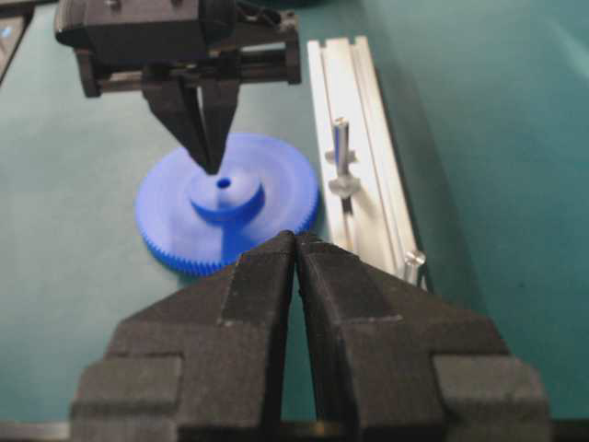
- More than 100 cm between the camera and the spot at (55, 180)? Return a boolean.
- False
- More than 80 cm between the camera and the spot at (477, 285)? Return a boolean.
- False
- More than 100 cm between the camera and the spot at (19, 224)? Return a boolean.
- False
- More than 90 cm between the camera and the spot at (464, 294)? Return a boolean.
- False
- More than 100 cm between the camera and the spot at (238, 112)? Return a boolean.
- False
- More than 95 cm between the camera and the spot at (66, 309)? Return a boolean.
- False
